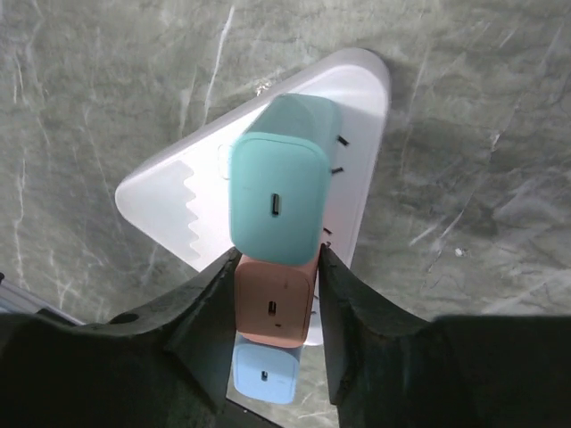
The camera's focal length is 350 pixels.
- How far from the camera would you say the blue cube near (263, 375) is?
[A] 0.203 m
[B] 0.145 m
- B
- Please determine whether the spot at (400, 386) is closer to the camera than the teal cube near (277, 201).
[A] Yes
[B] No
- A
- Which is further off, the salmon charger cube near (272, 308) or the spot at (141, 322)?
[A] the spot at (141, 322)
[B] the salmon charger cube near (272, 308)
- B
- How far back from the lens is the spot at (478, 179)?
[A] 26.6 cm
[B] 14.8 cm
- B
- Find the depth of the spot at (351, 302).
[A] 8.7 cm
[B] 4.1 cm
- A
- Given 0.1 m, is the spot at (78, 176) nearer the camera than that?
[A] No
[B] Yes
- A
